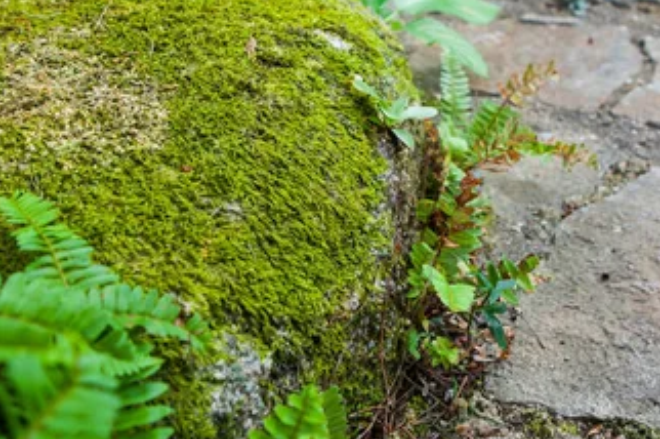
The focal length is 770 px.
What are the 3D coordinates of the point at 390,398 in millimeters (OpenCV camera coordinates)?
(124, 358, 1554)

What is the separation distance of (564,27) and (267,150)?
6.09 ft

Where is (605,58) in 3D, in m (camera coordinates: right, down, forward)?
(1.01, -0.59, 2.72)

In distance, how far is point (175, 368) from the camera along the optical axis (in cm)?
120

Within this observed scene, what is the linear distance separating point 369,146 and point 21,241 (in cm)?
71

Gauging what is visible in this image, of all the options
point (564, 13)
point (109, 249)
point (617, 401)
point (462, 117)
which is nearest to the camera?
point (109, 249)

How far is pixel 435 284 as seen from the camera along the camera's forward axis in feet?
5.01

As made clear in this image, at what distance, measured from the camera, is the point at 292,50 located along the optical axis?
5.61ft

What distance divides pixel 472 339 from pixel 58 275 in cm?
89

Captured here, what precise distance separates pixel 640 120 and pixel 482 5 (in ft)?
2.09

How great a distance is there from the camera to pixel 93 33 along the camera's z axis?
1.71 m

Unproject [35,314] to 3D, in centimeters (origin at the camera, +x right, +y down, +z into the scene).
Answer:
(-38, 12, 102)

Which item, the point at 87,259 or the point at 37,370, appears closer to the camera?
the point at 37,370

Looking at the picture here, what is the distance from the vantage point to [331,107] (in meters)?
1.63

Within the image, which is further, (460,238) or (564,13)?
(564,13)

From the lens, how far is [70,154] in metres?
1.44

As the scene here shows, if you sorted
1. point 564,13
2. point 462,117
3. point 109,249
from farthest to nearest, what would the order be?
point 564,13 → point 462,117 → point 109,249

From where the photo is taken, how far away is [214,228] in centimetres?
138

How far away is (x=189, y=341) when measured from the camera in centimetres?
122

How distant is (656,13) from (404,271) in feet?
6.82

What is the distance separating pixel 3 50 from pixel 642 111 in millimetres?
1896

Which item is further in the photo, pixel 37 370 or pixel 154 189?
pixel 154 189

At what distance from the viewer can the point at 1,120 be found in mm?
1496
